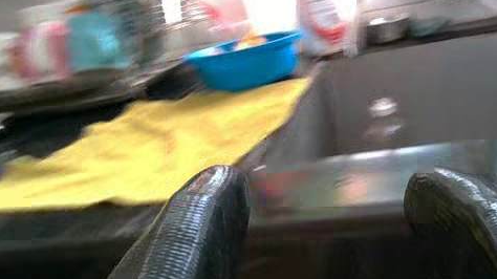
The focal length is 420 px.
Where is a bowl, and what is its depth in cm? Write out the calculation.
Position in the image: (268, 64)
Edge pixels: (199, 75), (294, 51)
Size in the image = sqrt((294 - 199)^2 + (75 - 51)^2) = 98 px
Physical size ≈ 12.7 cm
Depth = focal length * physical size / size in the image = 420 * 12.7 / 98 = 54.4 cm
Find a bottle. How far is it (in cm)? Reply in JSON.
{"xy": [322, 25], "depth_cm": 64.8}
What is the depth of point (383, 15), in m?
0.68
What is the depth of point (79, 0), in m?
0.66
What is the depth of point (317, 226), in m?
0.23
